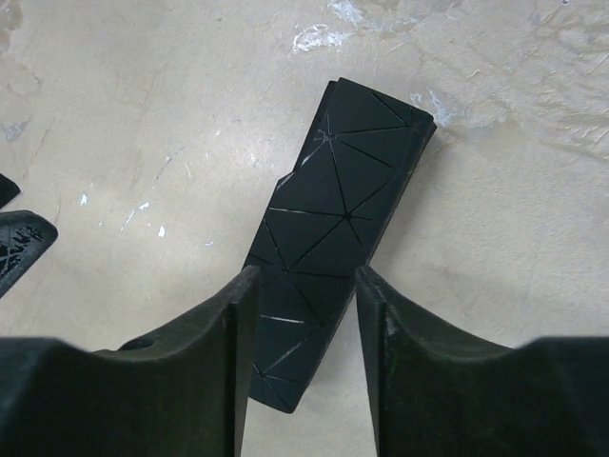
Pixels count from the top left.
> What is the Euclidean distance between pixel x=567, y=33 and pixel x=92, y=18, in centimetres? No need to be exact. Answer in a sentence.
A straight line from pixel x=567, y=33 to pixel x=92, y=18 would be 29 centimetres long.
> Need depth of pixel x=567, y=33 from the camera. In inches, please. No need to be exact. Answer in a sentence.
Along the camera's viewing axis, pixel x=567, y=33 is 7 inches out.
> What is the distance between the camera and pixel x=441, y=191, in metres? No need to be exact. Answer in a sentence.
The depth of pixel x=441, y=191 is 0.19 metres.
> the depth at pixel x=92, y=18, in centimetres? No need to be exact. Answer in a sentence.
Pixel x=92, y=18 is at a depth of 25 centimetres.
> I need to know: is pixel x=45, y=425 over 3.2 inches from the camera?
No.
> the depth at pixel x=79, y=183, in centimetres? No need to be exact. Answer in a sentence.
From the lens, pixel x=79, y=183 is about 27 centimetres away.
